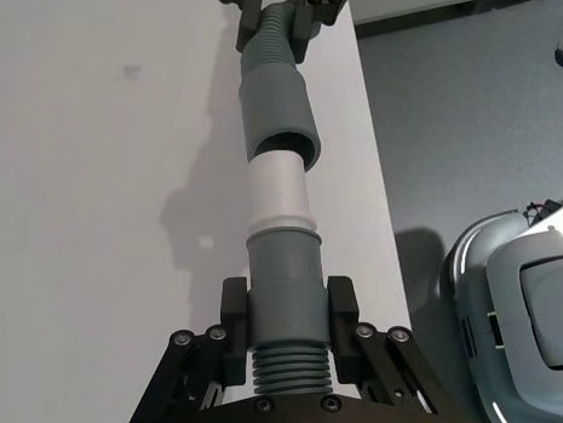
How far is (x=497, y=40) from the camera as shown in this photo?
114.9 centimetres

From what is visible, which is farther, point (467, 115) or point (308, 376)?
point (467, 115)

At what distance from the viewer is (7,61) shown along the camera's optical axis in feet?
1.276

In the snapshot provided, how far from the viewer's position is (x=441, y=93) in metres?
1.104

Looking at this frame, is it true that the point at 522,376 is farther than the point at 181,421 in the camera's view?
Yes

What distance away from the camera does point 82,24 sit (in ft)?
1.310

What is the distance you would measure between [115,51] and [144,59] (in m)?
0.026

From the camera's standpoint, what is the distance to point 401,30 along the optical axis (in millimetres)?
1174

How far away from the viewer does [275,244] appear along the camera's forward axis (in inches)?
6.90

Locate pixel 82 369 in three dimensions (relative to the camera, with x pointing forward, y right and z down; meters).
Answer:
(0.300, -0.129, 0.102)

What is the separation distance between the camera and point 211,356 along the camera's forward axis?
0.153m

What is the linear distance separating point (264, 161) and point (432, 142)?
3.097 ft

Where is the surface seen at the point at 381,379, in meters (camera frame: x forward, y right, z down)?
(0.144, 0.031, 0.052)

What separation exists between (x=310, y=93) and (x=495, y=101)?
86.6 centimetres

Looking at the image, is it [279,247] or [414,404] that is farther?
[279,247]

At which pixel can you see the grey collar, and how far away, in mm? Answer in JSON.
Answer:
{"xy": [283, 253], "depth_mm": 173}

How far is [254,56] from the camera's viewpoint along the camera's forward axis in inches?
8.93

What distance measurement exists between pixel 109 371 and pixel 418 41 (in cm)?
108.8
